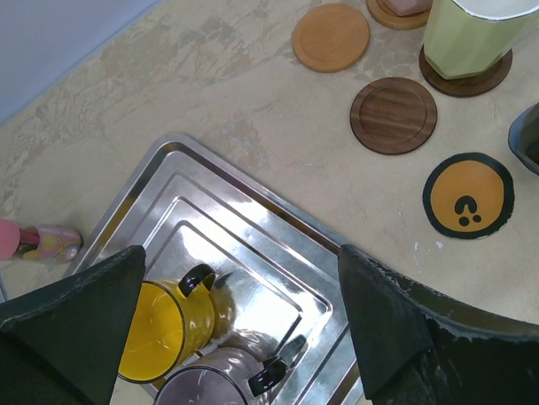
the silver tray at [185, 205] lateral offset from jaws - Left 80mm.
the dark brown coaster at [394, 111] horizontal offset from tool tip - Right 156mm.
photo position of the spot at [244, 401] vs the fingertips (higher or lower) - Lower.
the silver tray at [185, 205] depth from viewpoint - 417mm.
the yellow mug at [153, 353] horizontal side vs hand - Left.
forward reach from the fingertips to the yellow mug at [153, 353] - 36mm.
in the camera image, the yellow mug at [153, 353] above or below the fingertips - Below.
